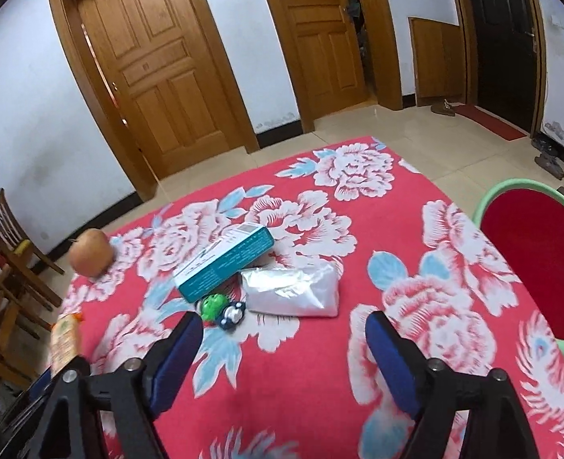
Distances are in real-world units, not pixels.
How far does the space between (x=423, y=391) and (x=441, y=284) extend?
13.0 cm

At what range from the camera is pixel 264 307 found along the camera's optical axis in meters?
0.174

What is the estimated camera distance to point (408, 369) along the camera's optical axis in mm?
65

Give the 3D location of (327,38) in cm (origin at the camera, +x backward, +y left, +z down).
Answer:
(-160.4, -38.0, -163.3)

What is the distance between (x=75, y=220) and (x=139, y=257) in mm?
2010

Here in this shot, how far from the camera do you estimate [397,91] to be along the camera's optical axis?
1.749 meters

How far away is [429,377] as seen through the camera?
2.42 inches

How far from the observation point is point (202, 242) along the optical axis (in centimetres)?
26.3

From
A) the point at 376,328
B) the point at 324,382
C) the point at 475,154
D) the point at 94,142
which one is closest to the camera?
the point at 376,328

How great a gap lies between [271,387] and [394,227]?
0.563 ft

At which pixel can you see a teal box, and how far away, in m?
(225, 265), 0.190 m

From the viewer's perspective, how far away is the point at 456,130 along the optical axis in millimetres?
1416

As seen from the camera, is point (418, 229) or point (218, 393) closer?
point (218, 393)

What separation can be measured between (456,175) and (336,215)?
4.040 ft

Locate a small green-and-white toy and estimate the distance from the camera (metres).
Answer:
(222, 309), 0.180 metres

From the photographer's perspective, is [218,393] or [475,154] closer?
[218,393]

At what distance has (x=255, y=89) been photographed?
148.9 centimetres

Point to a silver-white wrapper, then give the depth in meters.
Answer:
[292, 291], 0.163 meters

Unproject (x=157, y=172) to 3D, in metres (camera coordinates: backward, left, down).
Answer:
(-1.863, 1.047, -0.497)

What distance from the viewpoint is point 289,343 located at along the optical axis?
0.161m
